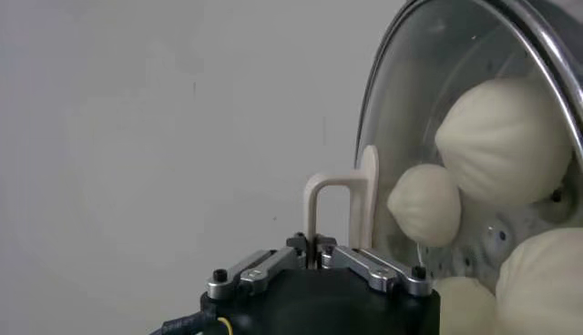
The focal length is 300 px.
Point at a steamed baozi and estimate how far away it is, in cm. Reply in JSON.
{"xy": [424, 205], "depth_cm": 25.5}
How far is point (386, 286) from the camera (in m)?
0.152
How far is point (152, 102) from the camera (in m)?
0.495
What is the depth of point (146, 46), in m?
0.484
